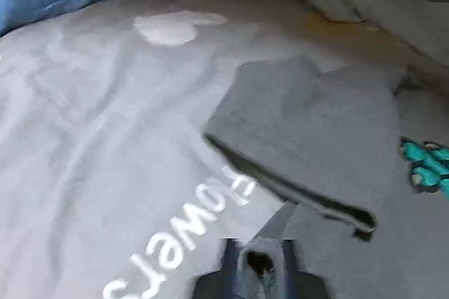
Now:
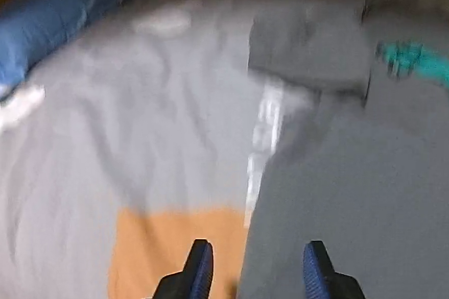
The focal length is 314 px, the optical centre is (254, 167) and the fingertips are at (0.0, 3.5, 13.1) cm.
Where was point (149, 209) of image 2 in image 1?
out of view
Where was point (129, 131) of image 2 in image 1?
out of view
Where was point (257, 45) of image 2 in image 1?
[233, 99]
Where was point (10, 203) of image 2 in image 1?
out of view
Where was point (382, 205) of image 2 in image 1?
out of view
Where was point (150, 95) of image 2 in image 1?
[57, 131]
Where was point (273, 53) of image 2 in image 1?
[248, 119]
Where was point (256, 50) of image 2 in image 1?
[225, 106]
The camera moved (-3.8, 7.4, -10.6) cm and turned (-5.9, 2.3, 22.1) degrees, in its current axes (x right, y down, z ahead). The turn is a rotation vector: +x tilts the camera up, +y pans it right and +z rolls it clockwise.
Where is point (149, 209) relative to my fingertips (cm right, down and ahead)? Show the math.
In image 1: out of view, so can't triangulate
Depth by eye ≈ 18.9 cm
Right of the camera ≈ -6.6 cm
Down from the camera ≈ 2.7 cm
From the fingertips = (right, down, depth) - fingertips = (-6.6, 2.7, 18.9) - (0.0, 3.5, 13.1) = (-6.6, -0.8, 5.8) cm
Between the fingers? no
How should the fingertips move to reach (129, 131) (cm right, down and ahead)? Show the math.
In image 1: out of view, so can't triangulate
Depth by eye ≈ 23.6 cm
Right of the camera ≈ -10.0 cm
Down from the camera ≈ -2.9 cm
From the fingertips = (right, down, depth) - fingertips = (-10.0, -2.9, 23.6) - (0.0, 3.5, 13.1) = (-10.0, -6.4, 10.5) cm
Between the fingers? no
